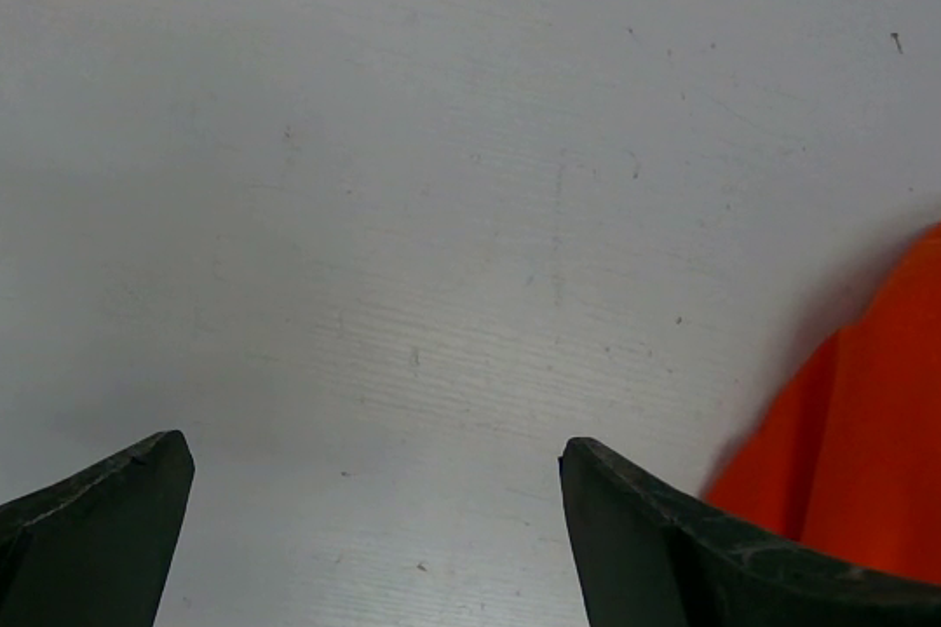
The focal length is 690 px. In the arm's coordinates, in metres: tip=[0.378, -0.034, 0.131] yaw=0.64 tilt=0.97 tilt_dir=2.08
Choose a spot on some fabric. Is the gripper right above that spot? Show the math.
Fabric: at (852, 467)
Where the gripper would land: (330, 438)
Gap right in the picture ≈ 0.188 m
Gap up in the picture ≈ -0.010 m
Picture right, in the arm's axes = (cos(yaw), sin(yaw)) = (cos(0.64), sin(0.64)) = (0.802, 0.597)
Picture up, in the arm's axes = (-sin(yaw), cos(yaw)) = (-0.597, 0.802)
Move = gap right · picture right + gap up · picture up = 0.188 · (0.802, 0.597) + (-0.010) · (-0.597, 0.802) = (0.157, 0.104) m
Goal = tip + move = (0.378, -0.034) + (0.157, 0.104) = (0.535, 0.070) m
Distance to move = √(0.157² + 0.104²) = 0.188 m
Lined up (within 0.02 m)? 0.188 ≥ 0.02, so no
